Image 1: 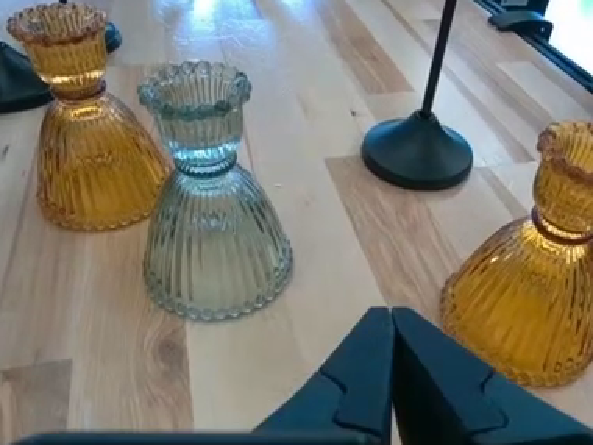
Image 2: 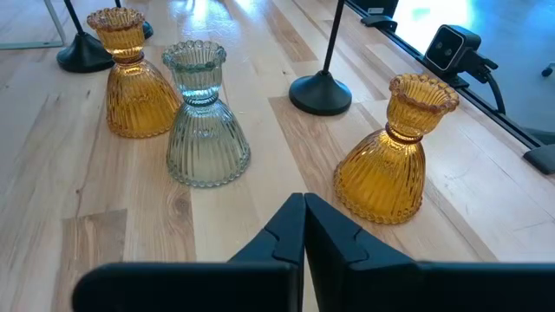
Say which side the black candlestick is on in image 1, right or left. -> Right.
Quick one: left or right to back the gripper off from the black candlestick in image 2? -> Right.
